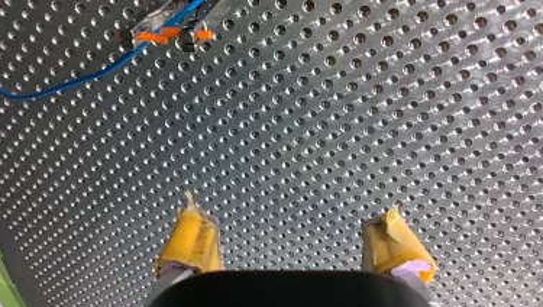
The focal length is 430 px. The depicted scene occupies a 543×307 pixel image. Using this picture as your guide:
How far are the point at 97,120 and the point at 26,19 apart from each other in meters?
0.10

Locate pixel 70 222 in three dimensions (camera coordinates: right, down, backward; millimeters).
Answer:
(-239, 82, -526)

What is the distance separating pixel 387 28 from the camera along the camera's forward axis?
12.43 inches

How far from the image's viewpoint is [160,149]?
1.407ft

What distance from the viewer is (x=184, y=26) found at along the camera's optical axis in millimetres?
172

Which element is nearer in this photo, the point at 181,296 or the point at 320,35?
the point at 181,296

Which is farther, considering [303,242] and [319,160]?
[303,242]

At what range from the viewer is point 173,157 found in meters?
0.43

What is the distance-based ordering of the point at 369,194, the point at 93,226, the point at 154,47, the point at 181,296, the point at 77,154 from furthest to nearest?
1. the point at 93,226
2. the point at 77,154
3. the point at 369,194
4. the point at 154,47
5. the point at 181,296

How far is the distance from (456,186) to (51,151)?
1.313ft

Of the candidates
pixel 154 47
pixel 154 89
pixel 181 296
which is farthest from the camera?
pixel 154 89

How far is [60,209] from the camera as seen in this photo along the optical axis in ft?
1.68

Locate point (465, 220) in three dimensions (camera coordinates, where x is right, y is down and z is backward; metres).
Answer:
(0.186, 0.064, -0.412)

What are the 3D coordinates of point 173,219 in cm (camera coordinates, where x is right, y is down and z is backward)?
(-11.0, 7.4, -48.9)

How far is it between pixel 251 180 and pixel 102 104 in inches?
6.09

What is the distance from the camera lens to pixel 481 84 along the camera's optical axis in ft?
1.08

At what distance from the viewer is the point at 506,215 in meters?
0.40

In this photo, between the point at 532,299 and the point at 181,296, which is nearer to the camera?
the point at 181,296

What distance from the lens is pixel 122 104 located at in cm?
40.3

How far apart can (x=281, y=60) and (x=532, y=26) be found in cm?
17.8

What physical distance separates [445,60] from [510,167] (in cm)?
12.2

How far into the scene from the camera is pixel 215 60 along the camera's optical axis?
0.36m

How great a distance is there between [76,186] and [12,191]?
0.09 metres
